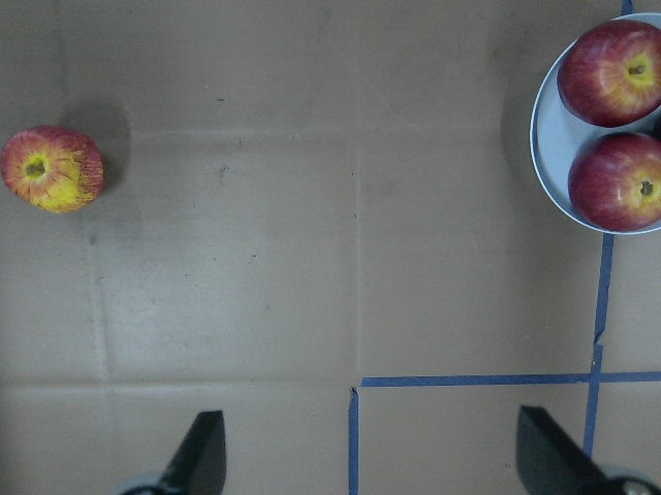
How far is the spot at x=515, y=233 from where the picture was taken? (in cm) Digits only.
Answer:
44.2
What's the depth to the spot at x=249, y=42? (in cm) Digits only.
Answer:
41.2
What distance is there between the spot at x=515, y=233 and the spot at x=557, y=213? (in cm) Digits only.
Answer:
4.1
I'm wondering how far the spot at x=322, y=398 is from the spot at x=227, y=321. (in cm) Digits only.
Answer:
12.0
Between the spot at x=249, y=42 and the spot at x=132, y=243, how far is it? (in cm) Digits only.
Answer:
20.9
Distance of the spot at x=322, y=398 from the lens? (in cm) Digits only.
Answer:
47.2
